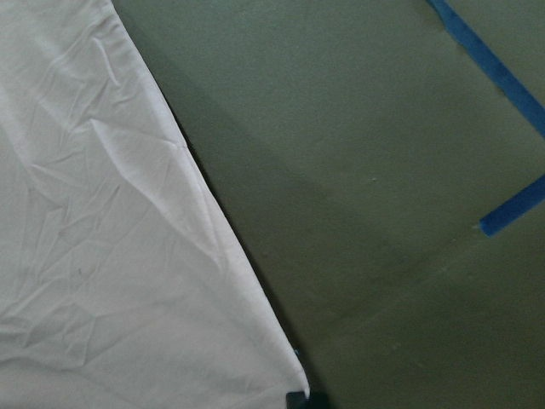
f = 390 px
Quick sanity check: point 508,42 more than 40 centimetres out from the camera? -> No
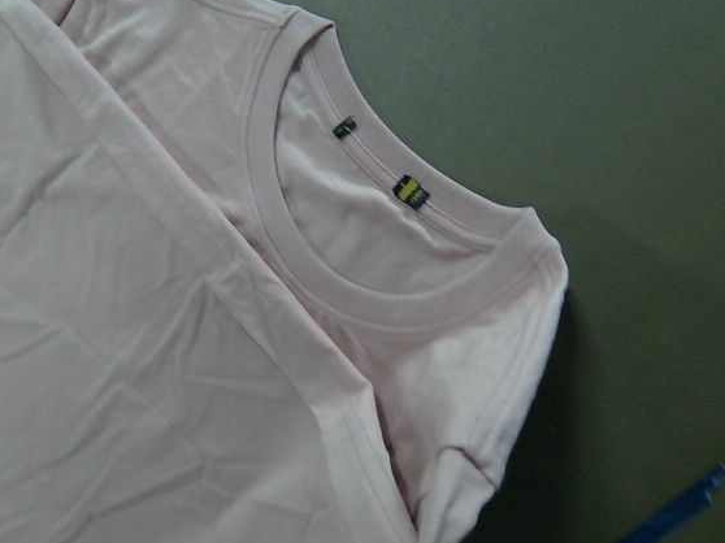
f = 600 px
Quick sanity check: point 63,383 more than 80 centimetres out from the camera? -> No
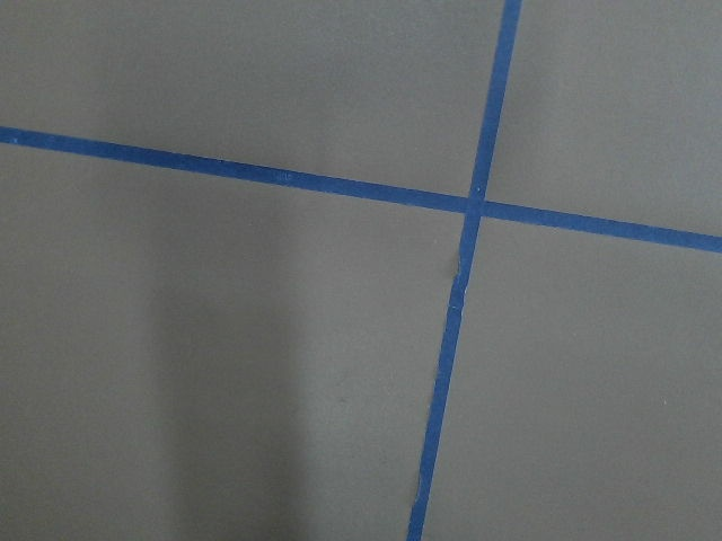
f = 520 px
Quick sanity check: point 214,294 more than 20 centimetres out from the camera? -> Yes
